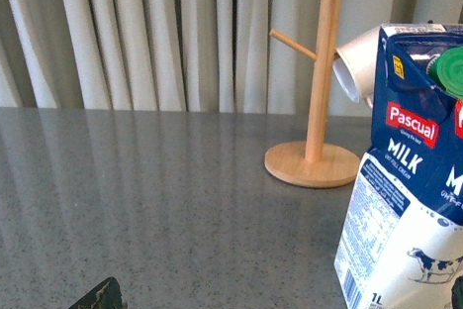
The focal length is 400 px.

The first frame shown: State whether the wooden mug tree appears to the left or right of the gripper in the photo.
right
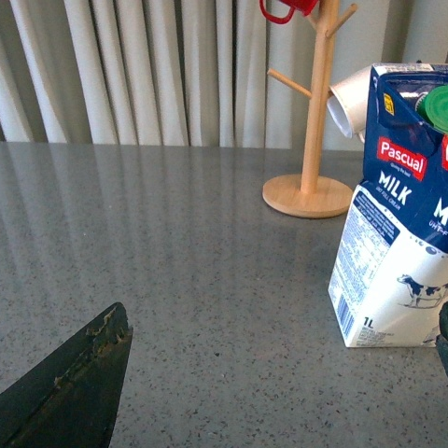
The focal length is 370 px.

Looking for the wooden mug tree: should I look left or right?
right
